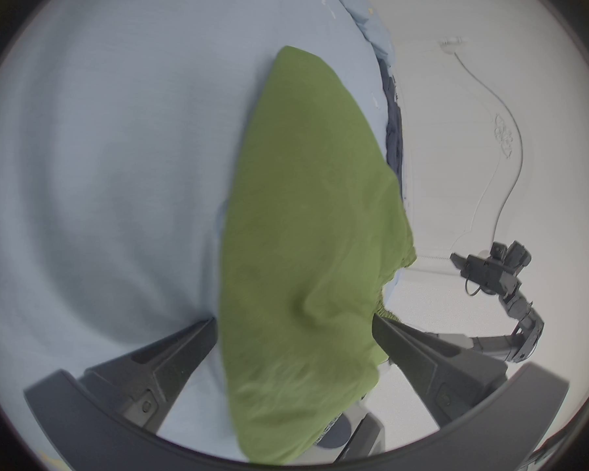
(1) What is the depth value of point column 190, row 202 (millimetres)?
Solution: It's roughly 65 millimetres from the lens.
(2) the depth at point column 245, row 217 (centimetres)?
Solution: Its depth is about 8.9 centimetres.
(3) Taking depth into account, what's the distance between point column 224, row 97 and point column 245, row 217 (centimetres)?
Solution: roughly 6.5 centimetres
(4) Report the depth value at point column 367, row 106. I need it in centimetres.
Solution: Close to 25.6 centimetres.
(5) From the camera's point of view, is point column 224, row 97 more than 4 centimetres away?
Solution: Yes.
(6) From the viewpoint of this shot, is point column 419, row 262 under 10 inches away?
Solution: No.
